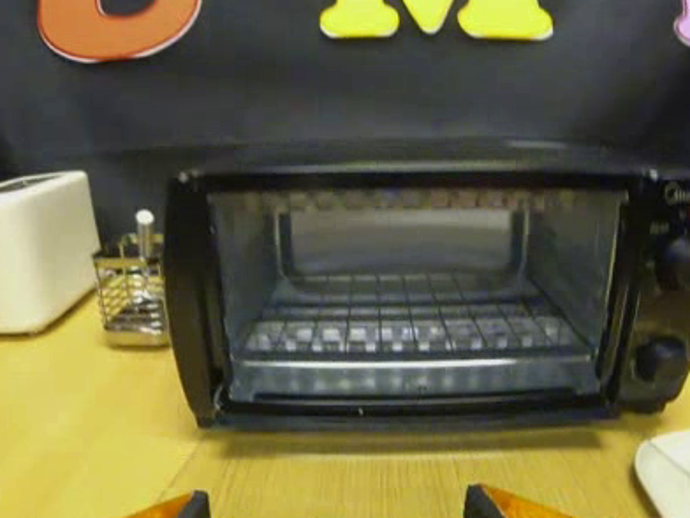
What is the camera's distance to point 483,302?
48.7cm

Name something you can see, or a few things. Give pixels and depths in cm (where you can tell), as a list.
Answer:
- small wire basket (134,289)
- oven door (435,504): 29.0 cm
- electric oven (440,289): 51.8 cm
- white toaster (14,252): 47.7 cm

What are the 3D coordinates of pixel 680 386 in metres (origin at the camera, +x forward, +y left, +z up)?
(0.332, -0.234, -0.101)

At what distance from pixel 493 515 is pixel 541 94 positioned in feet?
2.462

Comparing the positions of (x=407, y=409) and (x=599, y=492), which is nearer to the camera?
(x=599, y=492)

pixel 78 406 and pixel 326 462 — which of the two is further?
pixel 78 406

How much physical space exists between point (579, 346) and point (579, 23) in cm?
61.4

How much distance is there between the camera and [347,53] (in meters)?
0.736

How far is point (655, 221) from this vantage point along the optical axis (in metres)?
0.296

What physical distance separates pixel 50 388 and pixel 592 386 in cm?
41.7

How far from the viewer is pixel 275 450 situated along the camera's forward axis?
347 millimetres

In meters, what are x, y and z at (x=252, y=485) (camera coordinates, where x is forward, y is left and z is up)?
(0.311, 0.055, -0.155)

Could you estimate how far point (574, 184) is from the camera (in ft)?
0.981

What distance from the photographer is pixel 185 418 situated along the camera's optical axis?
38.1cm

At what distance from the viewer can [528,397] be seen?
13.66 inches

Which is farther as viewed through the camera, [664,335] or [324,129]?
[324,129]

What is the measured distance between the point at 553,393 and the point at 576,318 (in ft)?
0.235

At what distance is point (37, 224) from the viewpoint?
1.640 ft
